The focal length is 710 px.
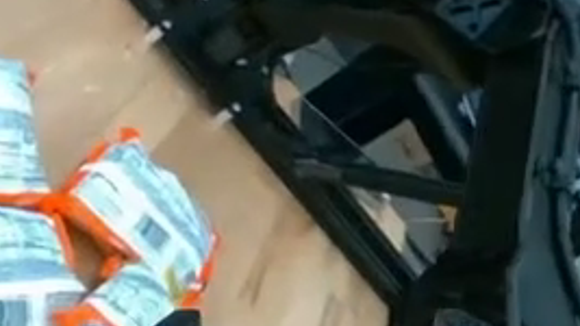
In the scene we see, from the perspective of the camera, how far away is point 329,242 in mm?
785

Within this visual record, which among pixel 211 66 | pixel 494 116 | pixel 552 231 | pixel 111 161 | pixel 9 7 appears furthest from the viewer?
pixel 211 66

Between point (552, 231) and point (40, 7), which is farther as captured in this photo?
point (40, 7)

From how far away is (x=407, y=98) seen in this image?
3.771 ft

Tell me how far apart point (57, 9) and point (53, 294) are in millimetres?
299

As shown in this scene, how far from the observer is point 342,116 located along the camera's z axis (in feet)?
3.91

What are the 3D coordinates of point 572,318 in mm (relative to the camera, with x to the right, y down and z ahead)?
(116, 64, 291)

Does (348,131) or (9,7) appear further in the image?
(348,131)

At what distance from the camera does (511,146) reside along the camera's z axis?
327 millimetres

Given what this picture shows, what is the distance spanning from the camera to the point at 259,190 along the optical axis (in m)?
0.73

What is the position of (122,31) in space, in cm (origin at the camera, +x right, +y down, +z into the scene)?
(-16.2, -12.6, 67.8)

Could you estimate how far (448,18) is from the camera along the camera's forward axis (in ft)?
1.39

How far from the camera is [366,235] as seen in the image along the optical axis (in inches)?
32.35

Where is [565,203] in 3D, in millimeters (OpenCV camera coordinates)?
(121, 18, 317)

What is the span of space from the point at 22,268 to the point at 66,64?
0.24 m

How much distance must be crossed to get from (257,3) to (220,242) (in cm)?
23.0

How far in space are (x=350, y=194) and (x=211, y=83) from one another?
21.8 centimetres

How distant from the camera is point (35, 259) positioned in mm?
416

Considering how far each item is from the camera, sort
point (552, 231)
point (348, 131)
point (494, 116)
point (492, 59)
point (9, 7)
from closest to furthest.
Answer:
point (552, 231) → point (494, 116) → point (492, 59) → point (9, 7) → point (348, 131)

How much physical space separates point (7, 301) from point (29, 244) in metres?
0.04

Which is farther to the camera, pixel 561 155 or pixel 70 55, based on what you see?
pixel 70 55

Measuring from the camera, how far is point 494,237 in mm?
295

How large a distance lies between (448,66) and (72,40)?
332 millimetres
